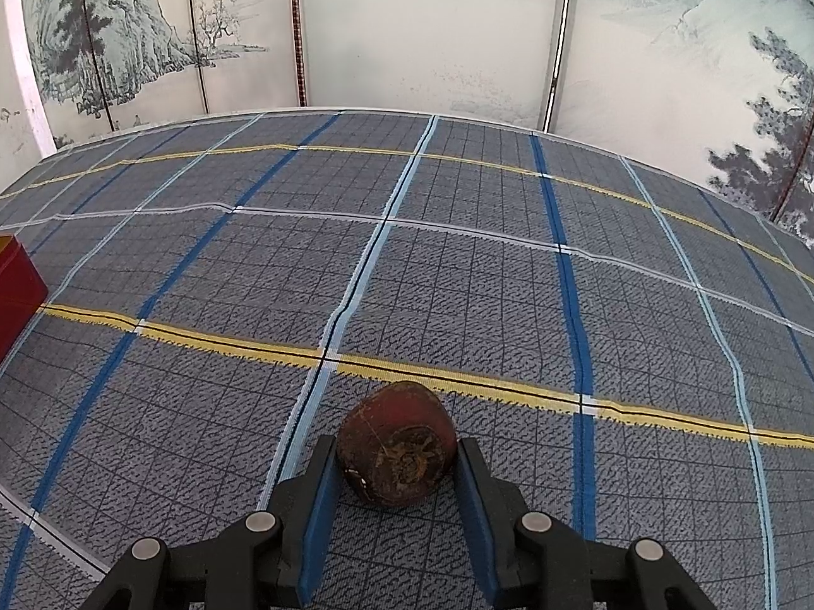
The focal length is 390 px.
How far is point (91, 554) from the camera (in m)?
0.094
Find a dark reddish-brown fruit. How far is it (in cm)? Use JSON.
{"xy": [396, 446], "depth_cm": 10.1}
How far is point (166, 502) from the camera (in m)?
0.112
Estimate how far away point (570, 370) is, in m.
0.151
